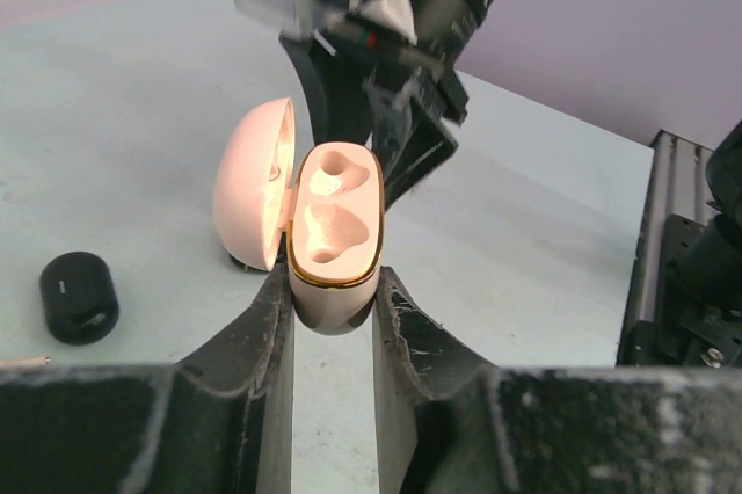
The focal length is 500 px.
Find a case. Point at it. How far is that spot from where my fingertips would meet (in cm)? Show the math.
Where the fingertips would meet: at (340, 276), depth ~ 14.9 cm
Case: at (322, 210), depth ~ 11.8 cm
Forward = object depth - fingertip depth = 11.8 - 14.9 = -3.1 cm
Right of the fingertips ~ -0.4 cm
Down from the fingertips ~ -1.9 cm
Total distance = sqrt(forward**2 + right**2 + down**2) = sqrt((-3.1)**2 + (-0.4)**2 + (-1.9)**2) = 3.7 cm
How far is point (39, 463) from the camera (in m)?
0.030
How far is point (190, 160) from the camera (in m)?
0.441
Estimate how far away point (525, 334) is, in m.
0.357
